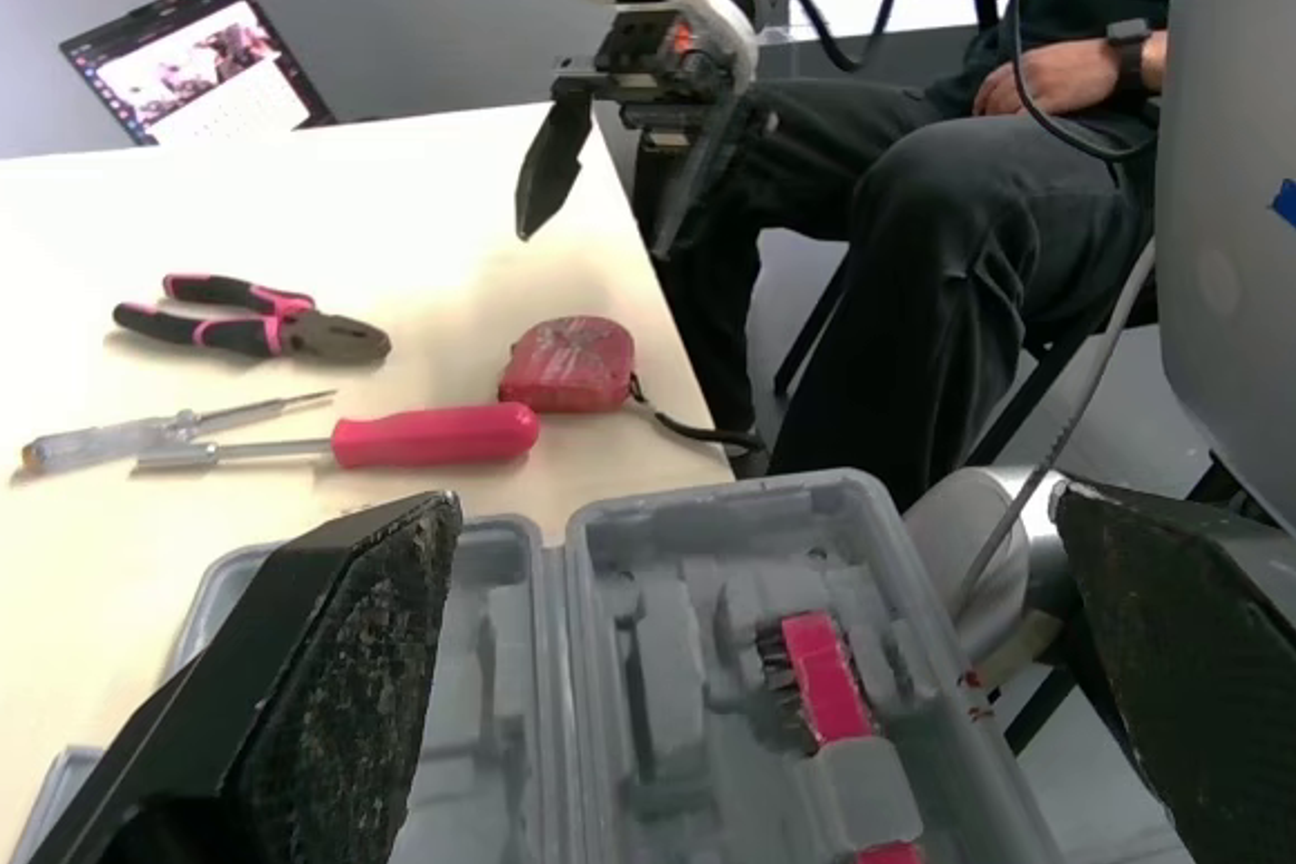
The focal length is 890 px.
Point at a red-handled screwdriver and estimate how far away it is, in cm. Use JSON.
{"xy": [499, 429], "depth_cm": 35.9}
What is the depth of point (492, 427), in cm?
35.9
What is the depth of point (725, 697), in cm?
26.8
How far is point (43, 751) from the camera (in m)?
0.263
